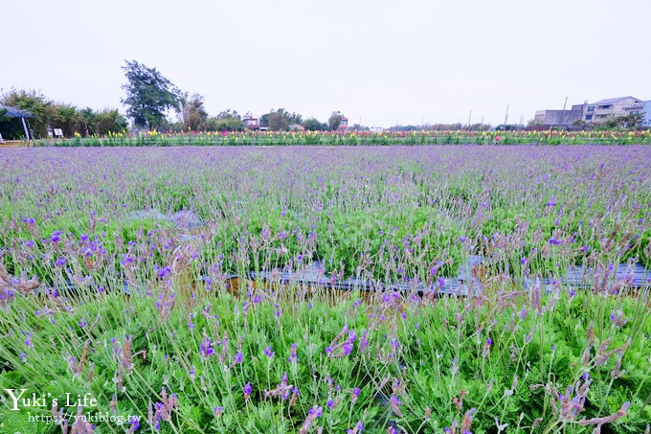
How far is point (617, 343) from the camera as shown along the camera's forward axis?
1.36 m

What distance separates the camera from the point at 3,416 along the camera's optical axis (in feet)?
3.97

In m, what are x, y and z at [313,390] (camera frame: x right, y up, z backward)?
(-0.05, -0.75, -1.29)

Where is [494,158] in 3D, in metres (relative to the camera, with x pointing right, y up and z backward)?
(4.16, 1.44, -7.41)

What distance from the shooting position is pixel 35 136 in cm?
2511

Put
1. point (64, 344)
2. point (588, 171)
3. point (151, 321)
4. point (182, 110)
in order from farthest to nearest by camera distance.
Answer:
point (182, 110), point (588, 171), point (151, 321), point (64, 344)

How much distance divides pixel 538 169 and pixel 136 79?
47.0m

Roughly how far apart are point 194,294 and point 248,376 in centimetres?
65

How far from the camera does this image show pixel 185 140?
18.8m

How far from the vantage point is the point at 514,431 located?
1.14 meters

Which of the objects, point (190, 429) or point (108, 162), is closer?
point (190, 429)

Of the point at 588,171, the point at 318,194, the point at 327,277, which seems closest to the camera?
the point at 327,277

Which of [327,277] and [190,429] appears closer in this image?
[190,429]

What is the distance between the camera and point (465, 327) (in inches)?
66.3

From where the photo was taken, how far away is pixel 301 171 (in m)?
5.57

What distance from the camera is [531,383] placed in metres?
1.31

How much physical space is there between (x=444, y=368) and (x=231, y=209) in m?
2.81

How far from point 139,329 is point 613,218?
3.74 meters

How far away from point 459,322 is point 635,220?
2.90 meters

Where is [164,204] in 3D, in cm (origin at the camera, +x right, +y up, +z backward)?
(-243, 19, -452)

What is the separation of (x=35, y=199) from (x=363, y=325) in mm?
4446

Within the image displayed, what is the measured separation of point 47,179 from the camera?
16.6ft

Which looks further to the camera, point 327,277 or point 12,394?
point 327,277
